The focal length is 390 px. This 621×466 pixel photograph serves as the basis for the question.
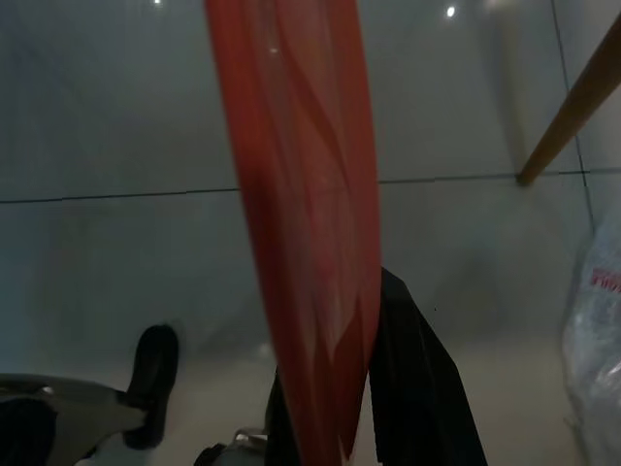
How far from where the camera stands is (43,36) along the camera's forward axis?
85.0 cm

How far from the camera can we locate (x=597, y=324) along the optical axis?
2.144 ft

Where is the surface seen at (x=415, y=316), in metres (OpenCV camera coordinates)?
(0.020, 0.016, 0.077)

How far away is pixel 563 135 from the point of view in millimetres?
561

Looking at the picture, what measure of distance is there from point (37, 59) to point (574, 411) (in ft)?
3.996

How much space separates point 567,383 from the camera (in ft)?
2.151

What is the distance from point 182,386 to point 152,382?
0.048m

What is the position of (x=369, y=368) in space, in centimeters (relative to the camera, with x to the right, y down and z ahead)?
(1.0, 2.5, 7.3)

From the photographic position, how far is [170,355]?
655mm

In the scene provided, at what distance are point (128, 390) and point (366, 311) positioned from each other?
26.61 inches

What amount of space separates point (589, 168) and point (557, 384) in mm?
407

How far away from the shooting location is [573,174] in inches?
29.76

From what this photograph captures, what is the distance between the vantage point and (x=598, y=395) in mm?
639

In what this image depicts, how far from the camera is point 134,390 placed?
0.638 m

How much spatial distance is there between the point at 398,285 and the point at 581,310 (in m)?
0.739

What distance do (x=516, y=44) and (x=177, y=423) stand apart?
3.119 feet

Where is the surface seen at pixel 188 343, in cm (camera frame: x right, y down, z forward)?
(-20.7, 18.1, 66.7)

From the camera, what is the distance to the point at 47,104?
32.78 inches
